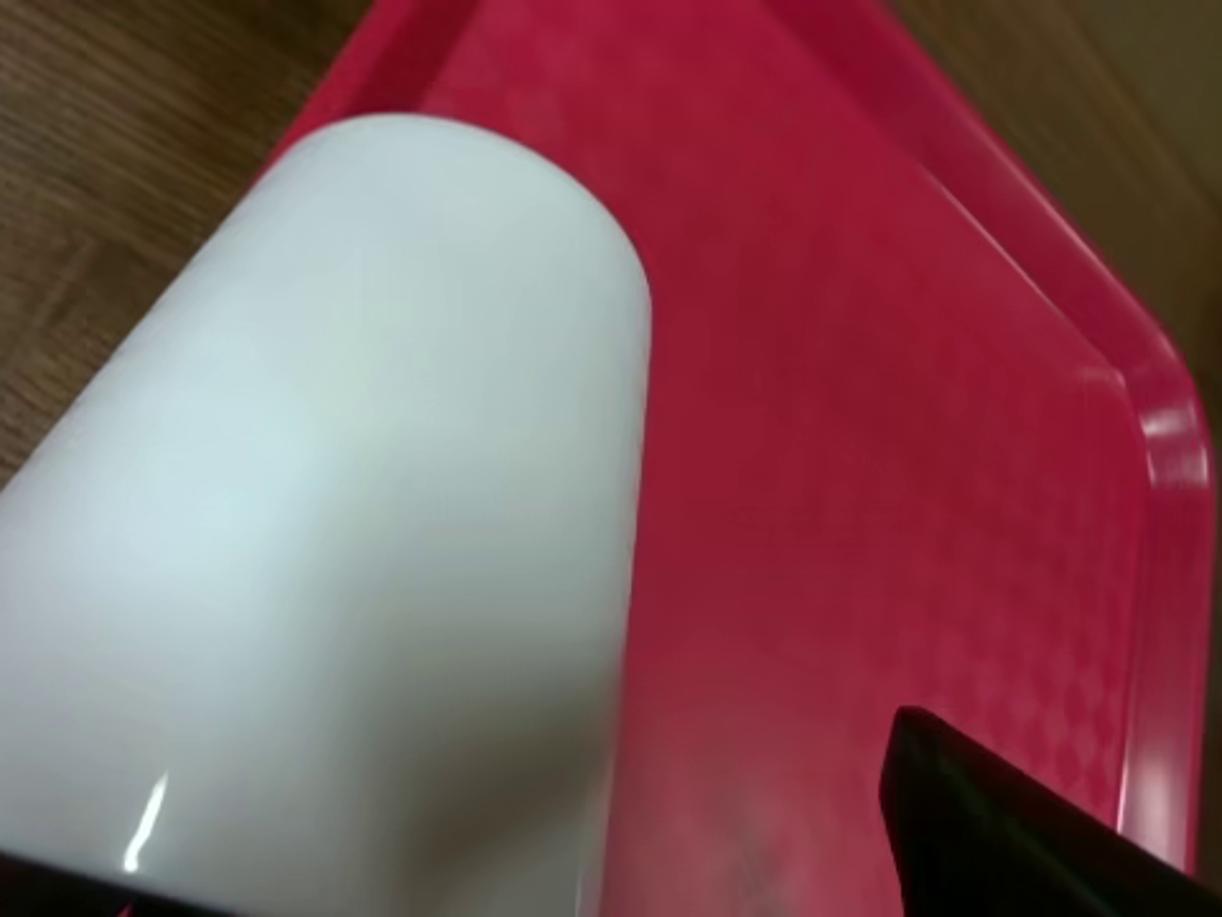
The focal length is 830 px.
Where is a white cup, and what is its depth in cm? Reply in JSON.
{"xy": [232, 689], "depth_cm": 7.5}
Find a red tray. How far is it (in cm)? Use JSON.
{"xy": [927, 520], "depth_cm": 21.8}
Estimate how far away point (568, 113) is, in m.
0.176
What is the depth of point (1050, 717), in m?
0.234
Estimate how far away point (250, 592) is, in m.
0.079
